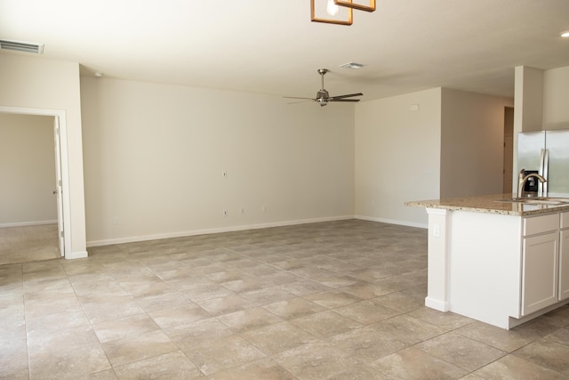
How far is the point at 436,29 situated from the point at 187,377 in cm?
427

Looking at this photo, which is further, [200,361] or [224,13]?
[224,13]

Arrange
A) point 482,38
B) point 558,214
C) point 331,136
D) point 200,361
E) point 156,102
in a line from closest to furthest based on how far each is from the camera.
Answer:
1. point 200,361
2. point 558,214
3. point 482,38
4. point 156,102
5. point 331,136

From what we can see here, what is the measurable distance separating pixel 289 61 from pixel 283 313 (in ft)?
12.1

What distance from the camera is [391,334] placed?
3.02 meters

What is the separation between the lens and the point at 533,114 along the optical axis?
6.22m

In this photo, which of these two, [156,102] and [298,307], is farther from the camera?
[156,102]

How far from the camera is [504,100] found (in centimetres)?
878

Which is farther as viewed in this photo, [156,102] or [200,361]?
[156,102]

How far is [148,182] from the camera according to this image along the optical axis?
7.00 metres

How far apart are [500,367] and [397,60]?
14.3 feet

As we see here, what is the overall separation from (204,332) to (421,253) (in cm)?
380

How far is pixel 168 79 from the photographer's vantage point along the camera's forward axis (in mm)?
6699

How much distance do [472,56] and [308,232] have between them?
4123mm

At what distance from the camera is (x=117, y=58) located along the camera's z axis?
5.40 metres

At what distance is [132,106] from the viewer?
22.2 feet

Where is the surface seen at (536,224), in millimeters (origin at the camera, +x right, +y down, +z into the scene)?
(2026, 279, 3107)

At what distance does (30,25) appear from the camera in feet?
13.6

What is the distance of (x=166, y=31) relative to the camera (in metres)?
4.38

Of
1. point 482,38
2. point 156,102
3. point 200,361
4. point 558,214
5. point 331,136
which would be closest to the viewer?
point 200,361

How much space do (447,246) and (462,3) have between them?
91.0 inches

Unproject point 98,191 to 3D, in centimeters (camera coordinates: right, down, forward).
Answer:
(-316, 3, 655)

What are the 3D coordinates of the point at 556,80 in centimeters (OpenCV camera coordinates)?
(437, -175, 620)
